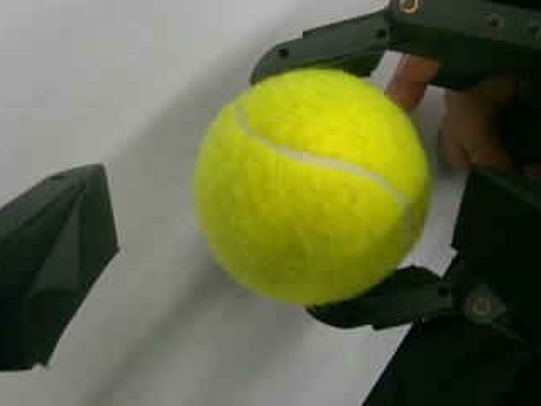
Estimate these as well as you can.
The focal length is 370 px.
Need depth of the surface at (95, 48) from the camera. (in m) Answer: roughly 0.150 meters
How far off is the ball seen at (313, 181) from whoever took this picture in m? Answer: roughly 0.080 meters
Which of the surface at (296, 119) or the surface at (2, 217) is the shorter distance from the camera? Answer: the surface at (2, 217)
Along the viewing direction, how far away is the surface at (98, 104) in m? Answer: roughly 0.149 meters
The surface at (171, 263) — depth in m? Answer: roughly 0.154 meters
